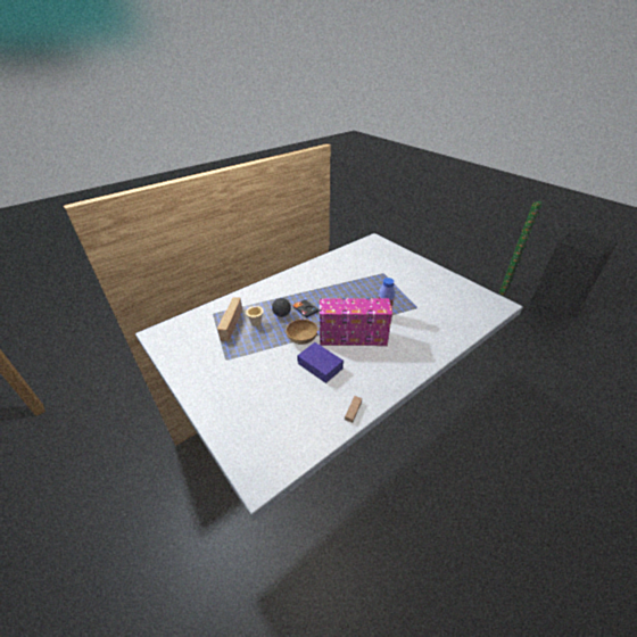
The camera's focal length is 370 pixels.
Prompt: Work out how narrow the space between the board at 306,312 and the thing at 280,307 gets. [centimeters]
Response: approx. 2.2 cm

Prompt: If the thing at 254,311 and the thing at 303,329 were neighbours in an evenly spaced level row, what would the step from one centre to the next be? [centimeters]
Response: approx. 15.1 cm

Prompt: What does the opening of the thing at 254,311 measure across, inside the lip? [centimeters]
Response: approx. 4.0 cm

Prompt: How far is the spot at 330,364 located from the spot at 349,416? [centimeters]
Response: approx. 14.4 cm

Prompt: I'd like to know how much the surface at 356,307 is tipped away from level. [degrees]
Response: approx. 1°

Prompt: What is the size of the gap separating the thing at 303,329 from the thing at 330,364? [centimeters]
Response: approx. 1.3 cm

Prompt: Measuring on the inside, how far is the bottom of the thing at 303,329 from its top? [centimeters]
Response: approx. 2.9 cm

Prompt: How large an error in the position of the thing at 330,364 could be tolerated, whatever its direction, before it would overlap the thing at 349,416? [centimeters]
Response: approx. 7.7 cm

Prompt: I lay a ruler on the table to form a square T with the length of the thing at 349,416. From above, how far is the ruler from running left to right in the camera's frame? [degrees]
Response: approx. 24°

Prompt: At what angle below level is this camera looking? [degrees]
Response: approx. 40°

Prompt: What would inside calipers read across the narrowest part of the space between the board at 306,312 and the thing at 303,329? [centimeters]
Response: approx. 5.3 cm

